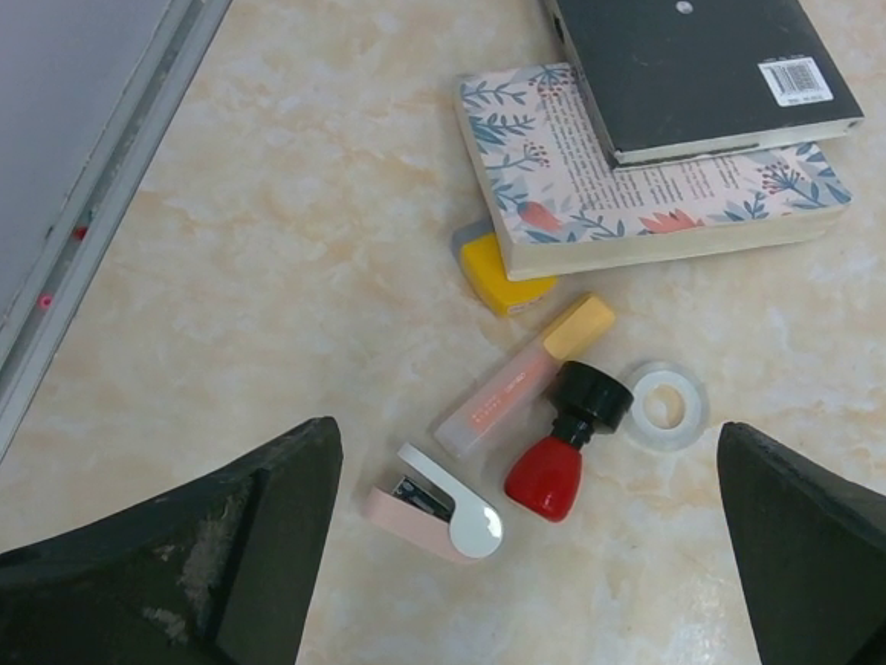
> Point to the yellow eraser-like block, then give the depth in cm.
(498, 274), 34.8 cm
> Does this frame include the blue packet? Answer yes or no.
no
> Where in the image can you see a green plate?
There isn't a green plate in this view.
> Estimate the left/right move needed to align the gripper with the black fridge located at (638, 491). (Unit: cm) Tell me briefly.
I can't see the black fridge here.
> Please say if the pink stapler located at (431, 505) is on the left or right of the tool. Answer in a sentence.
Compared with the jaws, the pink stapler located at (431, 505) is off to the left.
> How far to the side of the end effector does the tape roll located at (668, 405) lie, in cm? Answer in a sentence.
The TCP must translate sideways to align with the tape roll located at (668, 405), by 8.0 cm to the right.
